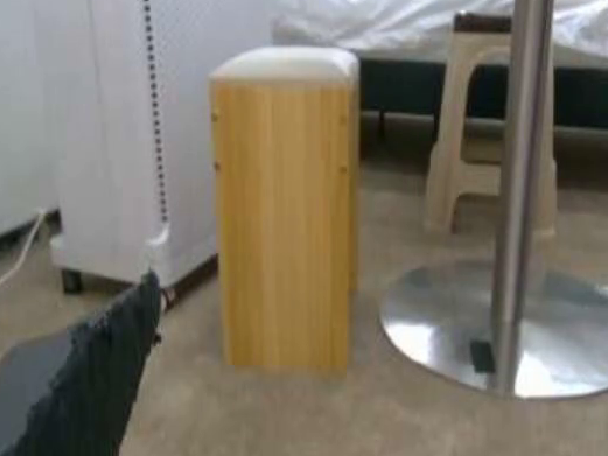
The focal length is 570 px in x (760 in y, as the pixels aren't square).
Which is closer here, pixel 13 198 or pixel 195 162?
pixel 195 162

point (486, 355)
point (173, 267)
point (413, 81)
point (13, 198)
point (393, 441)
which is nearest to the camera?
point (393, 441)

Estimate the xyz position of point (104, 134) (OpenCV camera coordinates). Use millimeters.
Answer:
(-405, -142, 1209)

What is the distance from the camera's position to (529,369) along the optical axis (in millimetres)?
984

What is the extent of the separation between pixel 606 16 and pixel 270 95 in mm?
1427

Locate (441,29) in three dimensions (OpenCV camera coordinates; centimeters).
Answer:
(50.1, -53.4, 204.2)

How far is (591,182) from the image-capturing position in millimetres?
2090

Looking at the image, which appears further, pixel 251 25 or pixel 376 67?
pixel 376 67

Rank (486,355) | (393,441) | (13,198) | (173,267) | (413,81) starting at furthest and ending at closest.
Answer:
1. (413,81)
2. (13,198)
3. (173,267)
4. (486,355)
5. (393,441)

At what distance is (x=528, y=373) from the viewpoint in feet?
3.181

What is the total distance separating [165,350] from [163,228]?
0.691 feet

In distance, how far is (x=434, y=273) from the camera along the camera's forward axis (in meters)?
1.381

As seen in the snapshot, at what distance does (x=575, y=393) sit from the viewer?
918 mm

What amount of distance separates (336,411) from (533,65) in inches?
23.47

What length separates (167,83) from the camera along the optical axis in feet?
3.925

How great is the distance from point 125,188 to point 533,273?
959 millimetres

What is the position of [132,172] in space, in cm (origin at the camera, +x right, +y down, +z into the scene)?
(-34.8, -8.5, 120.2)

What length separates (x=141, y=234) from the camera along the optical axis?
4.027 ft

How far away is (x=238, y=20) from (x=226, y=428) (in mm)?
795

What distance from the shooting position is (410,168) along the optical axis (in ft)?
7.562

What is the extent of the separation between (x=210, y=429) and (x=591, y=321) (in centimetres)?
79.3

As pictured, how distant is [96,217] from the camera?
4.158 feet
